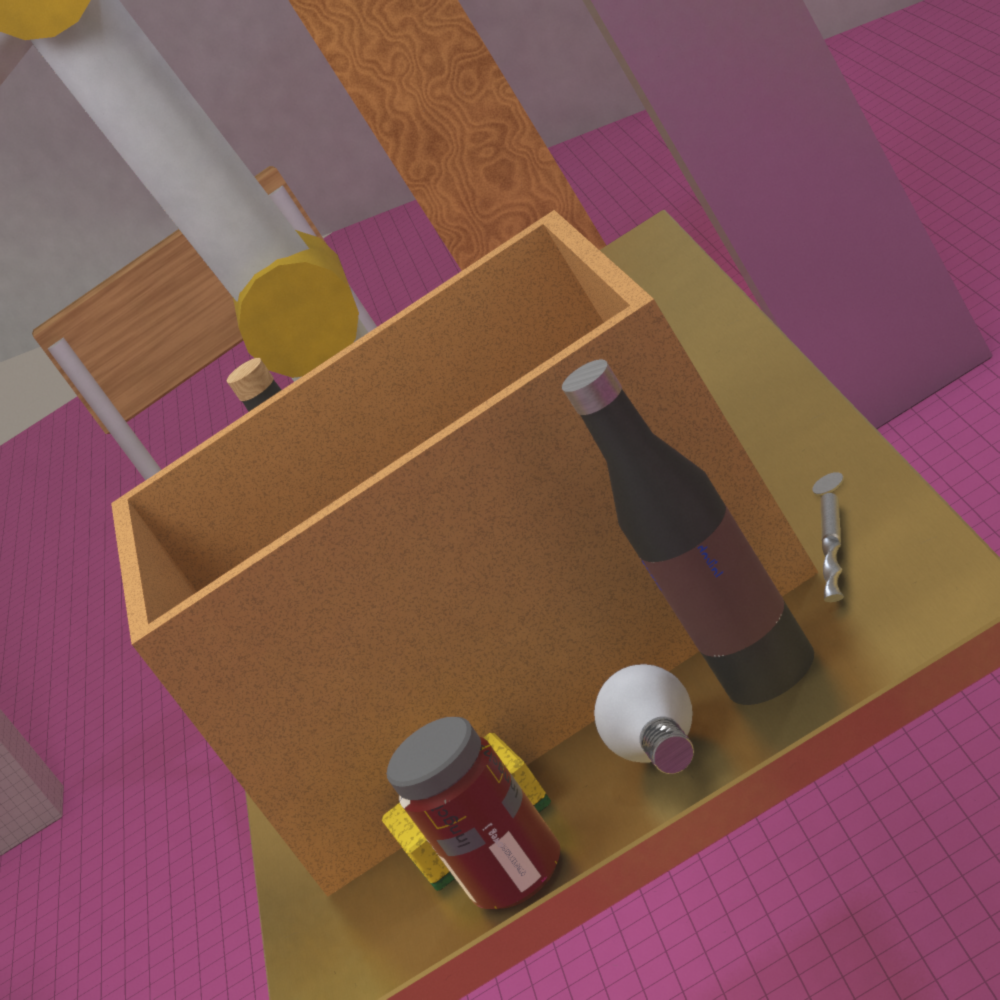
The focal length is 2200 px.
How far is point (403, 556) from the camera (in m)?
1.357
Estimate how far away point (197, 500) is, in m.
1.577
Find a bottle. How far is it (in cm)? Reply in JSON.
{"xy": [692, 547], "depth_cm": 128.4}
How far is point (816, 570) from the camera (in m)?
1.421
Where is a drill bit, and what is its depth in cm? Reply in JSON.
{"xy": [831, 545], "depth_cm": 142.2}
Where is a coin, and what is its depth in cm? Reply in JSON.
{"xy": [828, 484], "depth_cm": 150.4}
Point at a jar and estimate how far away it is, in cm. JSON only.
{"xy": [473, 813], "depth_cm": 126.5}
